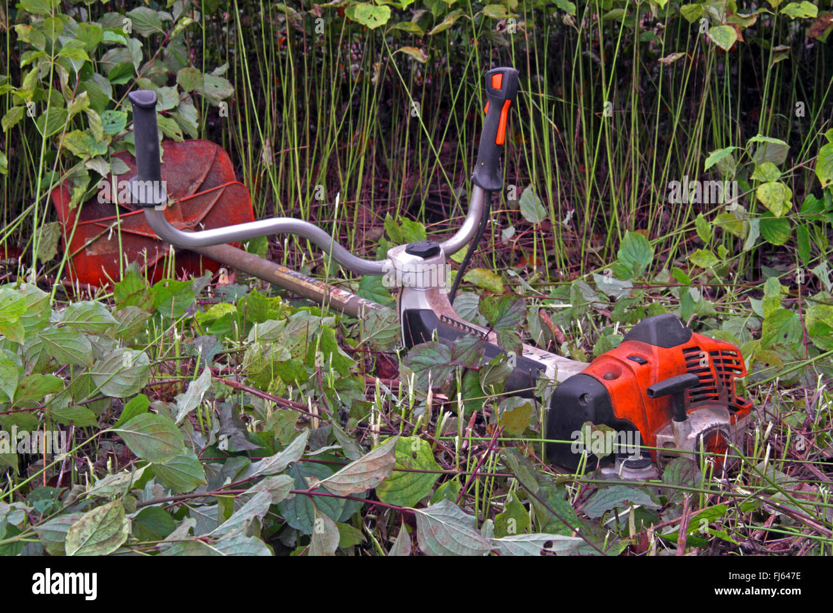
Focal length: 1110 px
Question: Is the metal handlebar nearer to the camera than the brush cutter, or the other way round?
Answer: the brush cutter

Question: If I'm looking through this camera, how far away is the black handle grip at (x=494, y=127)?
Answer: 1.82m

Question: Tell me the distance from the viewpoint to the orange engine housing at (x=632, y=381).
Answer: 1.55m

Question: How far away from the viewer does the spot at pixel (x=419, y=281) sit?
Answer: 1.83m

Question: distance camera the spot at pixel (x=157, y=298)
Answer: 1.80m

